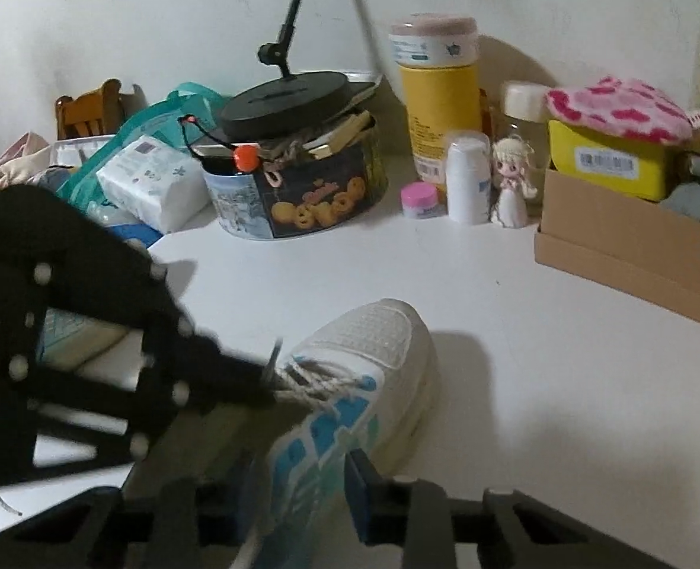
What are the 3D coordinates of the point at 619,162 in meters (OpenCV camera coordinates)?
(0.223, -0.108, 0.308)

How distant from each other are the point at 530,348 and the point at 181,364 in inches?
10.49

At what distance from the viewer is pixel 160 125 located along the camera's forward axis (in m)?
0.71

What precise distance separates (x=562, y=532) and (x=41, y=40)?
148.7cm

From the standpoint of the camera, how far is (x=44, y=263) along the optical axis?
0.462ft

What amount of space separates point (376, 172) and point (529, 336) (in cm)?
27.5

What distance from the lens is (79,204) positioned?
55.0cm

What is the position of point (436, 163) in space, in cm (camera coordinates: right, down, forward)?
(9.8, -13.7, 48.1)

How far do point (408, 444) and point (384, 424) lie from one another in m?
0.04

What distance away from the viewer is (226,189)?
1.574 feet

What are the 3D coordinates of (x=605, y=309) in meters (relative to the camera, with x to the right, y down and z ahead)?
(0.226, 0.013, 0.344)

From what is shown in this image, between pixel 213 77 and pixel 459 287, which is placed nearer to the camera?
pixel 459 287

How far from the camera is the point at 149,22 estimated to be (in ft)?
2.33

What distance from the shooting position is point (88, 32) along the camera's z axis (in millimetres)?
811

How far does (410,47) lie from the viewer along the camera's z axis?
0.40m

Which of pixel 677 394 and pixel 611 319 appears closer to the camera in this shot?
pixel 677 394

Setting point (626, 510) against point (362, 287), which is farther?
point (362, 287)

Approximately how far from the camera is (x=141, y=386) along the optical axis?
14.7cm

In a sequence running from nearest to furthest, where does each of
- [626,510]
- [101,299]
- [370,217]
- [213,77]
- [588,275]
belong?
[101,299] < [626,510] < [588,275] < [370,217] < [213,77]

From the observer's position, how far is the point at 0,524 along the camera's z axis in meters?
0.25

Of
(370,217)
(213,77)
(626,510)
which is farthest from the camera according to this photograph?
(213,77)

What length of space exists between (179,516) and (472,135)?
44.6 cm

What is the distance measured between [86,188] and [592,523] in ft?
2.34
